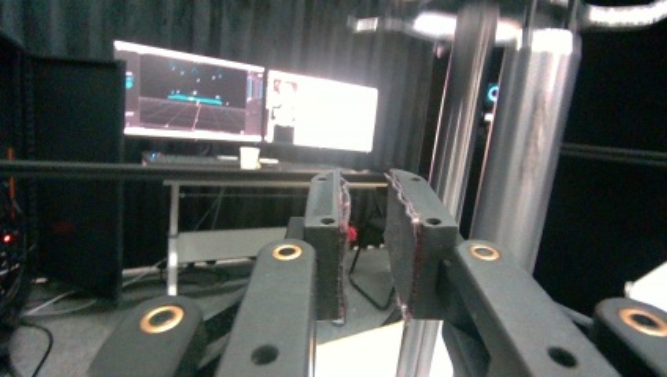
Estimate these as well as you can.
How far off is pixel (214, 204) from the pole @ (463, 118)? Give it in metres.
1.78 metres
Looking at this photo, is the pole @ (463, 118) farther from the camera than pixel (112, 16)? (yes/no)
No
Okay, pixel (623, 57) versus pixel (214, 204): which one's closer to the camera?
Pixel (623, 57)
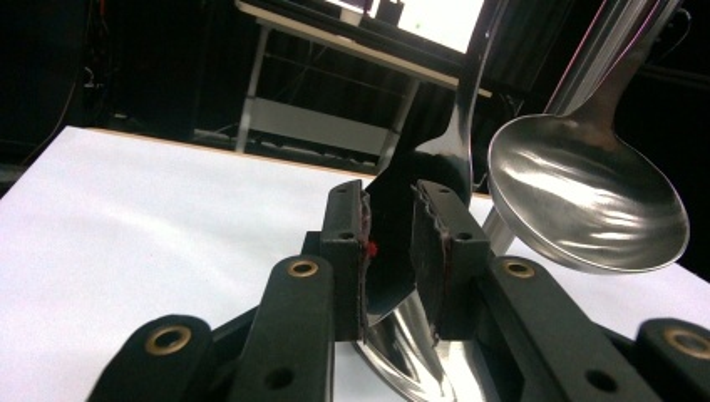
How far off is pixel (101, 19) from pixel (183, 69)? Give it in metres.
0.37 metres
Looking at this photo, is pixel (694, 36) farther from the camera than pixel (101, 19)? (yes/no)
No
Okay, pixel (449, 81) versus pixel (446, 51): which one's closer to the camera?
Pixel (449, 81)
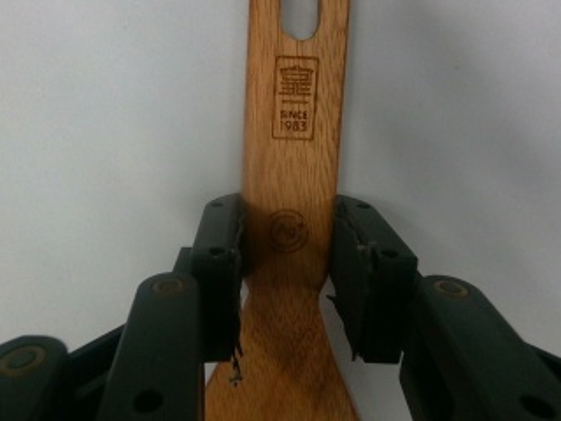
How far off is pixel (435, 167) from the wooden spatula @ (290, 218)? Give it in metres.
0.05 metres
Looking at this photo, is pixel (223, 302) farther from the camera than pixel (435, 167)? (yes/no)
No
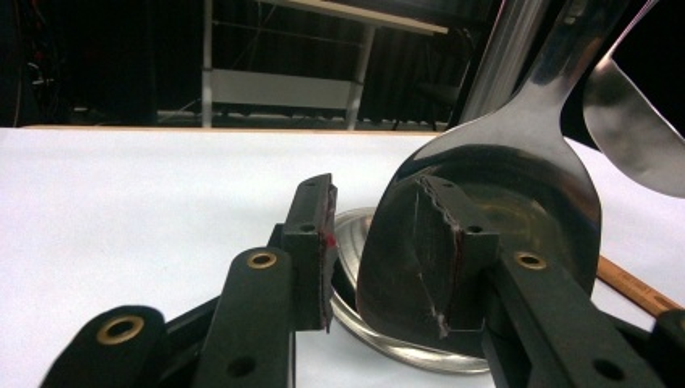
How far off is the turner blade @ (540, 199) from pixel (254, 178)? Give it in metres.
0.22 metres
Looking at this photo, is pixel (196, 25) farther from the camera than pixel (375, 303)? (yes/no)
Yes
